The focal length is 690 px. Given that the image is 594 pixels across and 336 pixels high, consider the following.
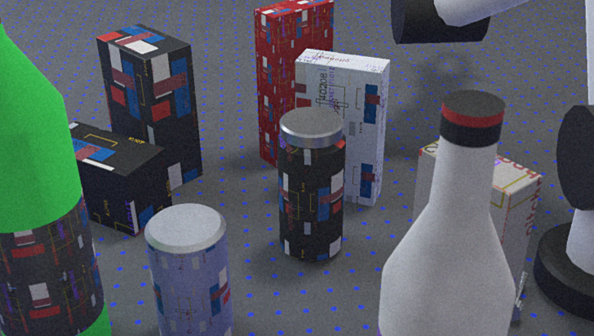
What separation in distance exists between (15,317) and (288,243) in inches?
10.58

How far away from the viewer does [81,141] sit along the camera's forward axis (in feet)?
2.490

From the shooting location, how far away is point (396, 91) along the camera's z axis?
104.2 cm

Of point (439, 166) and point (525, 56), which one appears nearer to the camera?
point (439, 166)

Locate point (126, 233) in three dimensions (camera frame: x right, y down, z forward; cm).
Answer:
(-18.6, 7.1, 74.6)

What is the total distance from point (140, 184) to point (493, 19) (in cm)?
84.0

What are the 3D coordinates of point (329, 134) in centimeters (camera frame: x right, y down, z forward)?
(2.9, -3.0, 62.8)

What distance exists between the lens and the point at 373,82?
0.708 meters

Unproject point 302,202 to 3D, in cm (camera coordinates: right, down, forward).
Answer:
(0.5, 3.3, 66.1)

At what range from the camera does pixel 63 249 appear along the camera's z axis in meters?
0.522

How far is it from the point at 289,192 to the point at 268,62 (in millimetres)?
196

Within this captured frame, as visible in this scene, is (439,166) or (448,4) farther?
(448,4)

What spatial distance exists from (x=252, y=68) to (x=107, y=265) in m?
0.509

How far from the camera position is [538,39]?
1215 millimetres

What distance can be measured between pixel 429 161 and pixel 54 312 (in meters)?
0.320

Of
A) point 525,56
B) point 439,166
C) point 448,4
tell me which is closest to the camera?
point 439,166

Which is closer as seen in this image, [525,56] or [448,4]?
[448,4]

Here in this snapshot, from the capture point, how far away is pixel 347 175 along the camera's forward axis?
0.778 metres

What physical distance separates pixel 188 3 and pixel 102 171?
76.0cm

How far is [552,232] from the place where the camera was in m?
0.688

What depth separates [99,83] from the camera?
107.5 cm

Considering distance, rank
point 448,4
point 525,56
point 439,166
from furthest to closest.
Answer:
point 525,56 → point 448,4 → point 439,166

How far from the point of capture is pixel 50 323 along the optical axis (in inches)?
21.46
